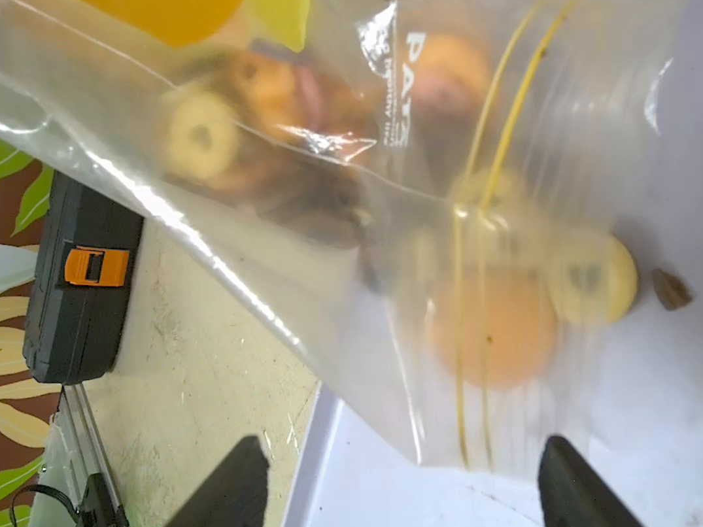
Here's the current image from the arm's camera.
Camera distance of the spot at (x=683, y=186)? 5.0 in
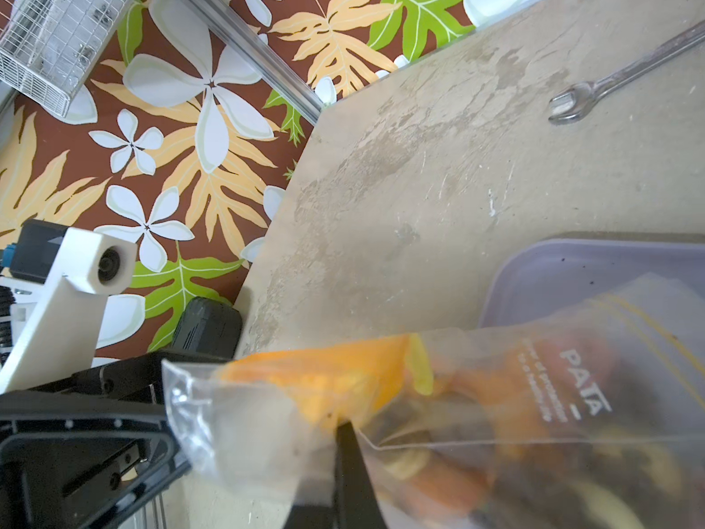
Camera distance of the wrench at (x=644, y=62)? 8.6 in
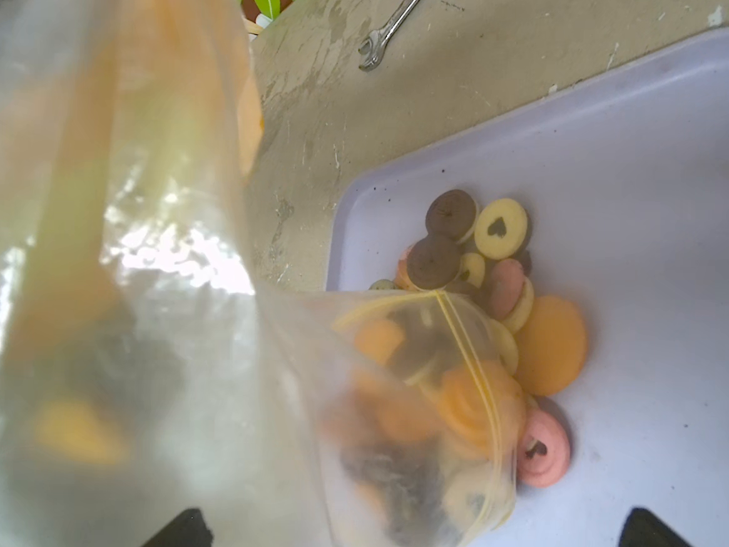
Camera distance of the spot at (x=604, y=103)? 7.5 in
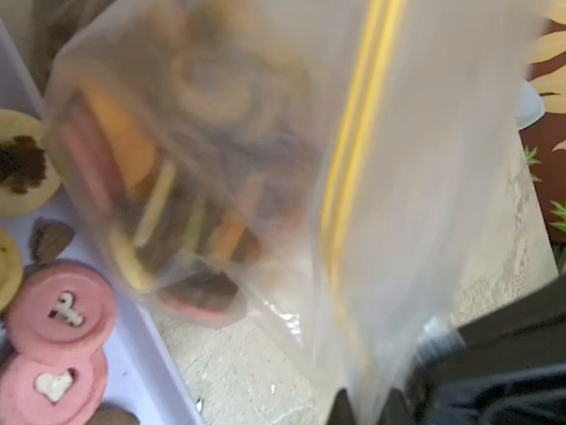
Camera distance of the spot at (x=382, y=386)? 3.7 in
